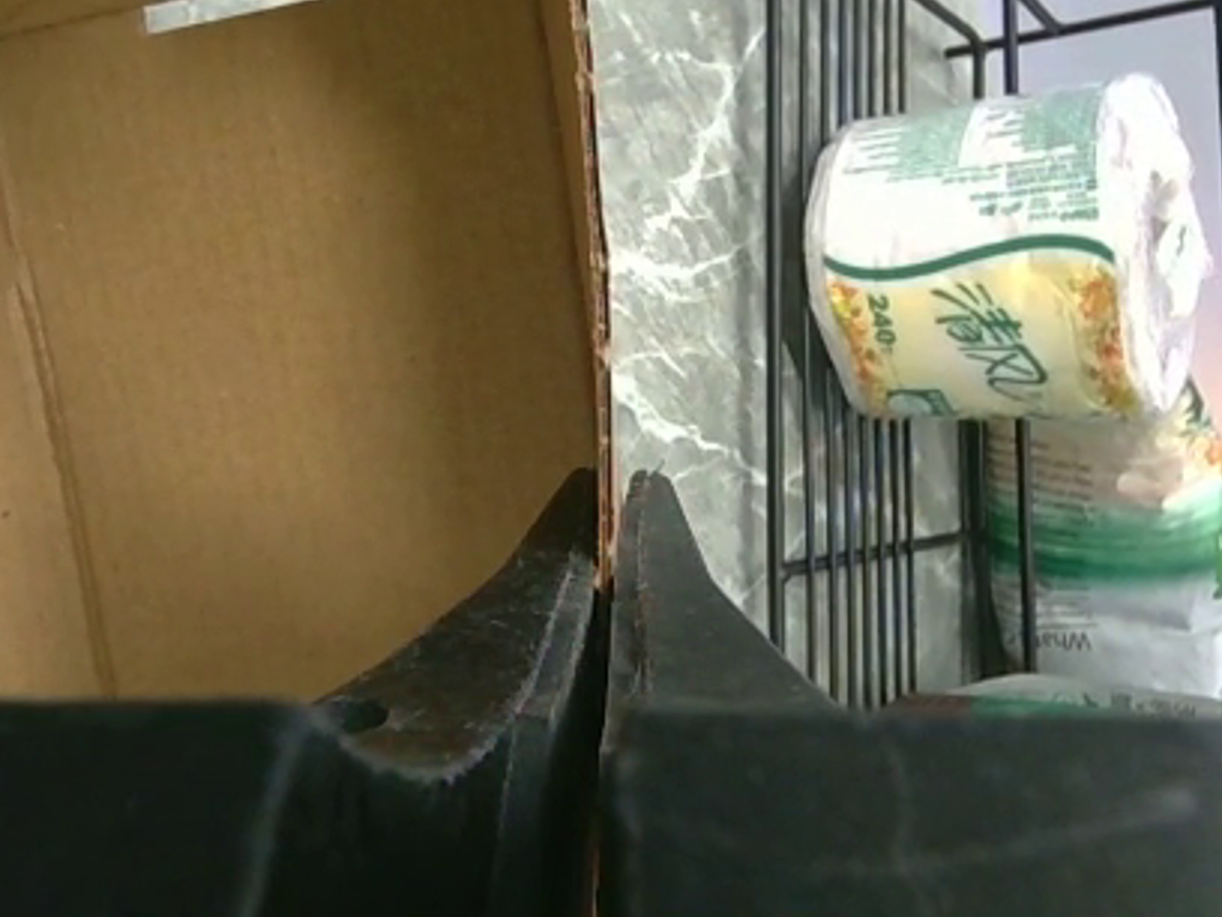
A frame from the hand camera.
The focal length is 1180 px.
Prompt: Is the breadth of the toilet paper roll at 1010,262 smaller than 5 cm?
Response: No

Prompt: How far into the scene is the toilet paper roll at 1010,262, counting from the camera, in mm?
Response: 325 mm

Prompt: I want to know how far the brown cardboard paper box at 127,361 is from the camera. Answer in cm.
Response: 17.0 cm

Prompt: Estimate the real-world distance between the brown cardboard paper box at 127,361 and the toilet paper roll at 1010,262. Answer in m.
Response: 0.235 m

